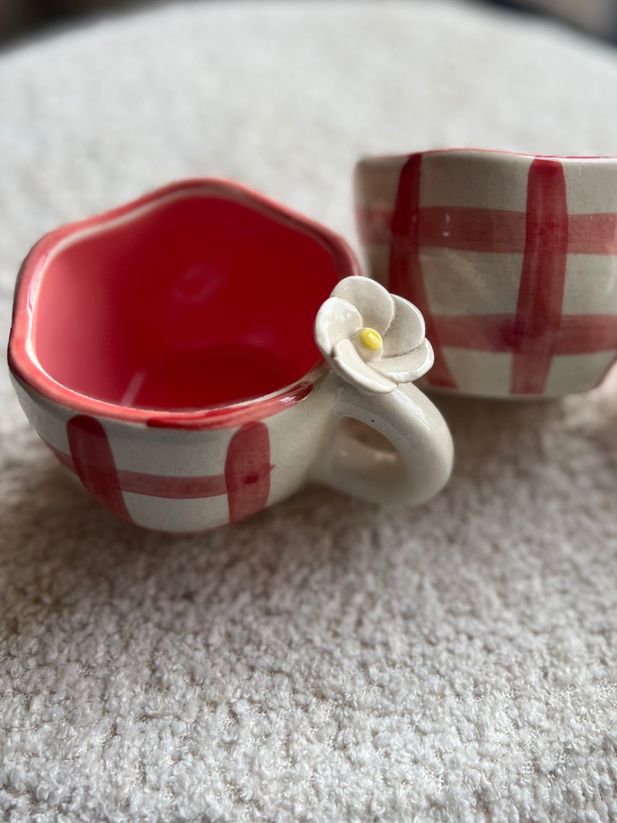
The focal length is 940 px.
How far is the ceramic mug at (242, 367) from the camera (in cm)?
36.9
